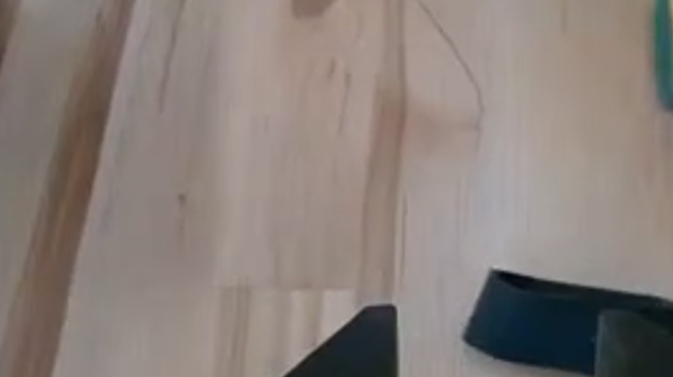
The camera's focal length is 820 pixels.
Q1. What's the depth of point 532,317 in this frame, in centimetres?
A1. 20.1 cm

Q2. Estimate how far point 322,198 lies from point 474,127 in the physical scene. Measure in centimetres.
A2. 5.0 cm

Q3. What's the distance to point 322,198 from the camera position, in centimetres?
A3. 24.8 cm

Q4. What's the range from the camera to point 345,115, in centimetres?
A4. 25.8 cm

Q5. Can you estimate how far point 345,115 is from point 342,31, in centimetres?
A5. 3.1 cm

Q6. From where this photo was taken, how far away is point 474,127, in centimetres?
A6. 24.6 cm

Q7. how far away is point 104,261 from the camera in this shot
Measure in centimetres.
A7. 25.5 cm

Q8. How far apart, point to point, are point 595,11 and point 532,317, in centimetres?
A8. 10.8 cm

